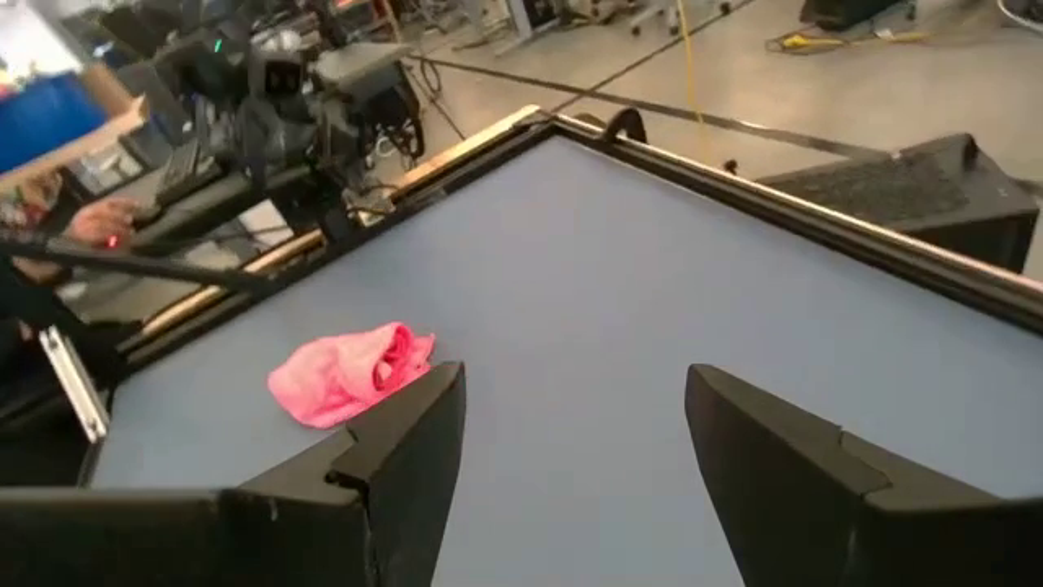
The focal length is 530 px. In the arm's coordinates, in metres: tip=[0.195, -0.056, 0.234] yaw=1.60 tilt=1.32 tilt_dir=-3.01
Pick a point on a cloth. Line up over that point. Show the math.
Cloth: pixel (346, 369)
Going straight down, the gripper lands: below the picture
Gap right in the picture ≈ -0.261 m
Gap up in the picture ≈ 0.281 m
Picture right, in the arm's axes = (cos(yaw), sin(yaw)) = (cos(1.60), sin(1.60)) = (-0.029, 1.000)
Picture up, in the arm's axes = (-sin(yaw), cos(yaw)) = (-1.000, -0.029)
Move = gap right * picture right + gap up * picture up = -0.261 * (-0.029, 1.000) + 0.281 * (-1.000, -0.029) = (-0.273, -0.269) m
Target = tip + move = (0.195, -0.056) + (-0.273, -0.269) = (-0.078, -0.325) m
Distance to move = sqrt((-0.273)^2 + (-0.269)^2) = 0.383 m
Lined up to begin with (within 0.02 m)? 0.383 >= 0.02, so no
